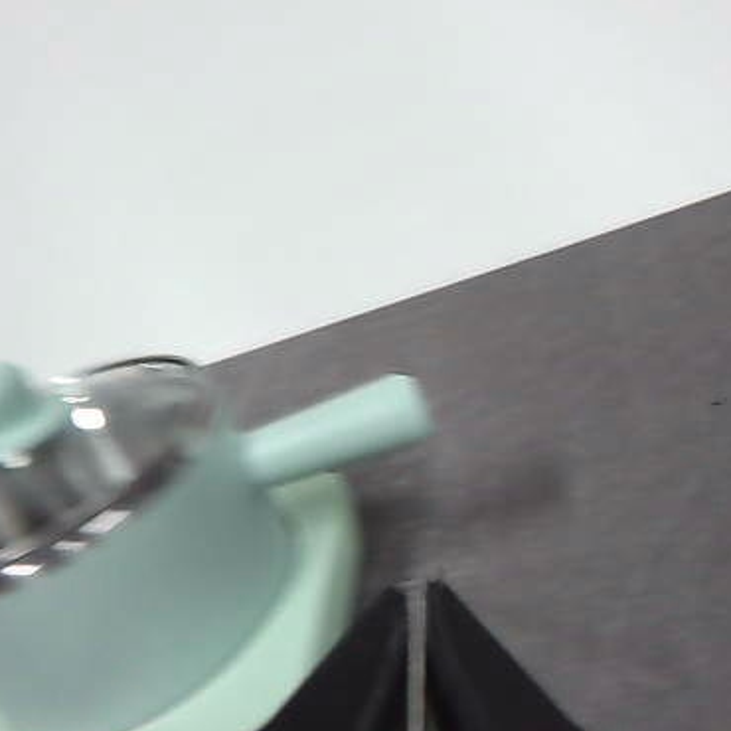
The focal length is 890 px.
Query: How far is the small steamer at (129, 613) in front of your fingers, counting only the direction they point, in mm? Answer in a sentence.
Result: The axial distance from the jaws to the small steamer at (129, 613) is 182 mm.
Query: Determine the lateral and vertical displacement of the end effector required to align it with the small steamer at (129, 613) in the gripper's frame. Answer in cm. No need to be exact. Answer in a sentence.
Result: Aligning the claw with the small steamer at (129, 613) in the gripper frame takes 11 cm left and 12 cm down.
